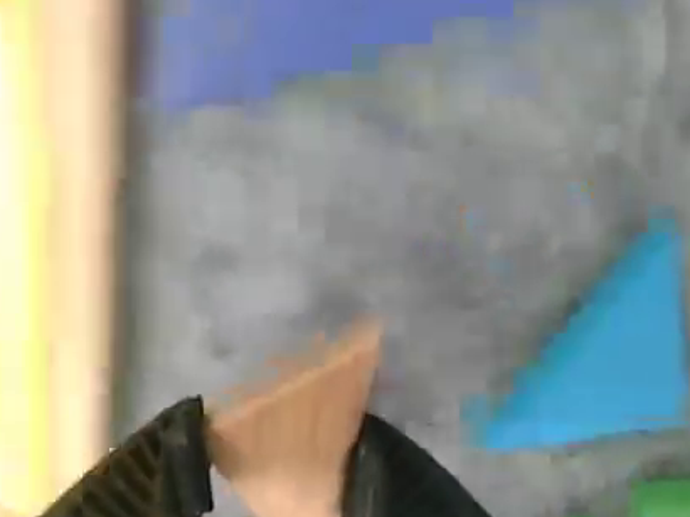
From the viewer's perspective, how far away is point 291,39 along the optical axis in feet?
0.34

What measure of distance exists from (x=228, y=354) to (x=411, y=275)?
0.115ft

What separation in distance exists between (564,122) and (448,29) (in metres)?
0.02

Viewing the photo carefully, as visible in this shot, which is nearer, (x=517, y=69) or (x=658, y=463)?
(x=517, y=69)

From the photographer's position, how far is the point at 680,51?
10.7cm

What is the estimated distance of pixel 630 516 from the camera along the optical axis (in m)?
0.14

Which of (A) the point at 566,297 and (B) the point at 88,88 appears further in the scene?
(A) the point at 566,297

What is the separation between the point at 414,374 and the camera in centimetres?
13.2

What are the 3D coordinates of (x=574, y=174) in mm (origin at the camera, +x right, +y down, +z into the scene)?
(34, -12, 115)

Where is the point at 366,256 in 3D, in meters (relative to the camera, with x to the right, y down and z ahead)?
(0.003, 0.000, 0.122)

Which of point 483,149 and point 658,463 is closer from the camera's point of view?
point 483,149

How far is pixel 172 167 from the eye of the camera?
116mm

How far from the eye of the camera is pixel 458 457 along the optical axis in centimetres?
14.1

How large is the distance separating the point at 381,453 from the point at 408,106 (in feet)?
0.17

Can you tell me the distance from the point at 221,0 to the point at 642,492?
0.11 meters

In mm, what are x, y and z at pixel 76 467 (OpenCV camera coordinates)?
(-48, 38, 133)

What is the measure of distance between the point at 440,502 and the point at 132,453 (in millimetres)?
45

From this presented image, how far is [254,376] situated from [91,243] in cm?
3.8

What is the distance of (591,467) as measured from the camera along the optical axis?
0.14m

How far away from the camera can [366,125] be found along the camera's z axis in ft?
0.37

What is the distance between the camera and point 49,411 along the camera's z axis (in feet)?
0.42
